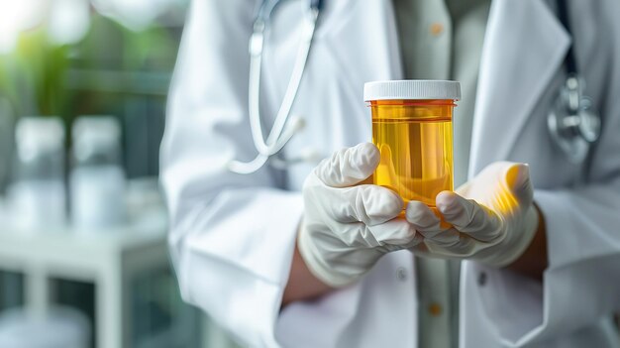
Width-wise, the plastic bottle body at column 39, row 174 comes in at 0.078m.
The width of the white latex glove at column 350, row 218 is 0.101m.
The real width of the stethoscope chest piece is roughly 0.046m.
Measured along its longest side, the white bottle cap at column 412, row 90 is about 0.065m.
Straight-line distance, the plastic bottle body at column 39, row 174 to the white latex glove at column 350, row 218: 0.935m.
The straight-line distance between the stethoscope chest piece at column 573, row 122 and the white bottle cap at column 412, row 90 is 0.235m.
